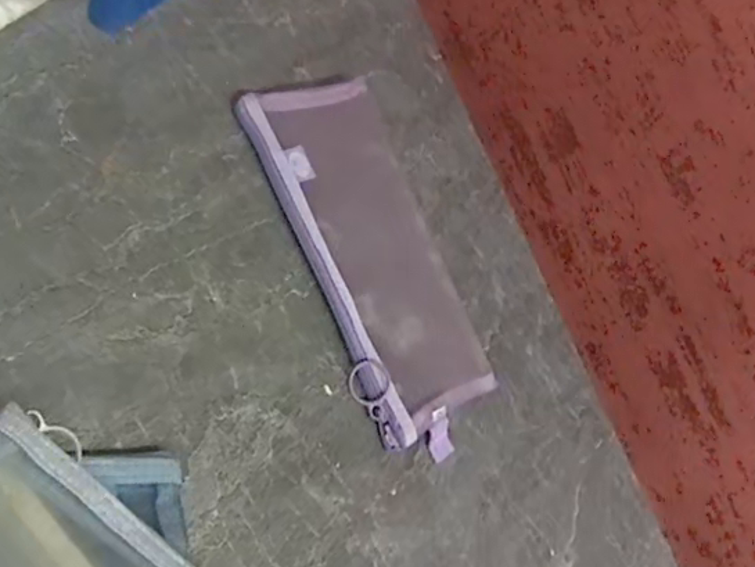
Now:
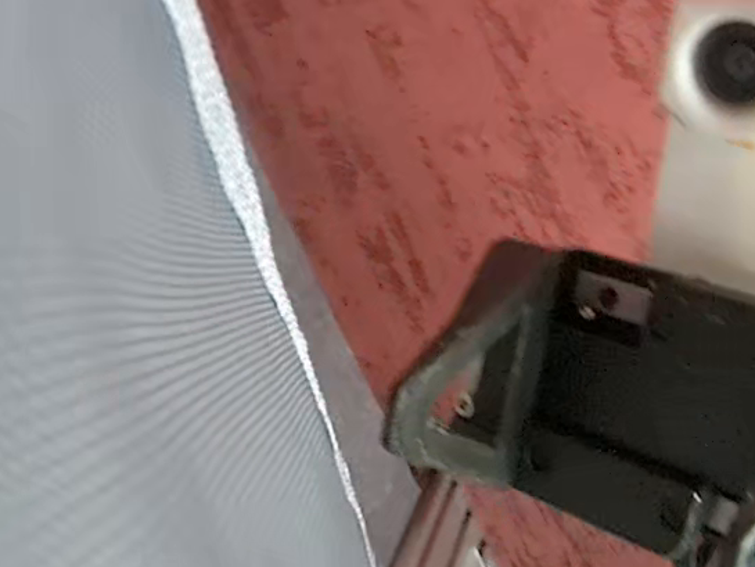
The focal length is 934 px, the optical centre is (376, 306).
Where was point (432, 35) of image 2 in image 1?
[726, 157]
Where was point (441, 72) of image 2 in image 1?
[736, 194]
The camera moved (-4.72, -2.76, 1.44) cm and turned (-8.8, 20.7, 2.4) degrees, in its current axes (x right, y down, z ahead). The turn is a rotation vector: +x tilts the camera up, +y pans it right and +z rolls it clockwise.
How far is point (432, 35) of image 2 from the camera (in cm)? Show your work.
Same point in image 1: (726, 157)
Lens distortion: small, but non-square pixels can throw off triangulation
Estimated depth ≈ 70.3 cm
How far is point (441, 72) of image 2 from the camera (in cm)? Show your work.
Same point in image 1: (736, 194)
Lens distortion: small, but non-square pixels can throw off triangulation
Estimated depth ≈ 70.9 cm
